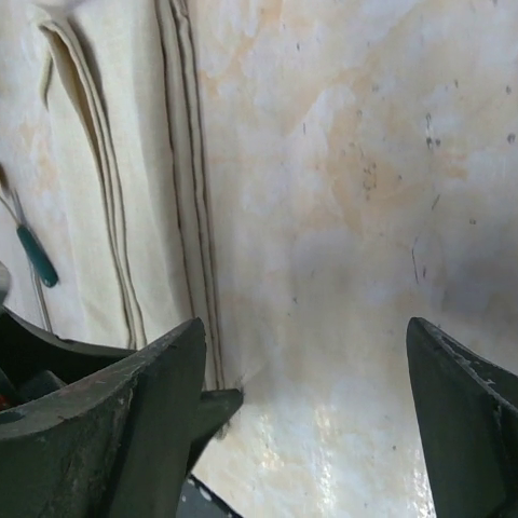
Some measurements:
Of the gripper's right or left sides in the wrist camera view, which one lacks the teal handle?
right
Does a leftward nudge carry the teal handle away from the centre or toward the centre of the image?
away from the centre
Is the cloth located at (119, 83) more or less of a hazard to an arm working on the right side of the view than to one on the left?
less
